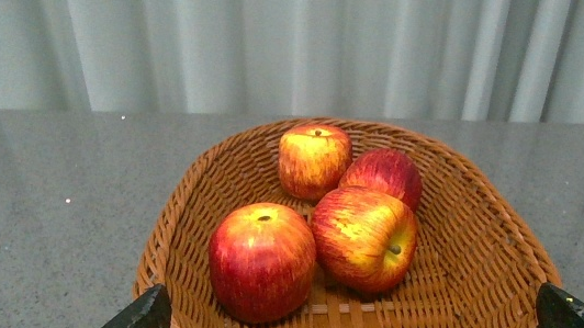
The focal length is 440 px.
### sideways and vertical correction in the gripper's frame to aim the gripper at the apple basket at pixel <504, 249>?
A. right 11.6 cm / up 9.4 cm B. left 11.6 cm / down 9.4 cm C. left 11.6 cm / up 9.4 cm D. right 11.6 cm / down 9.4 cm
D

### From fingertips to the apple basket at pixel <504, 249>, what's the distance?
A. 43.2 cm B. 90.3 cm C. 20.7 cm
C

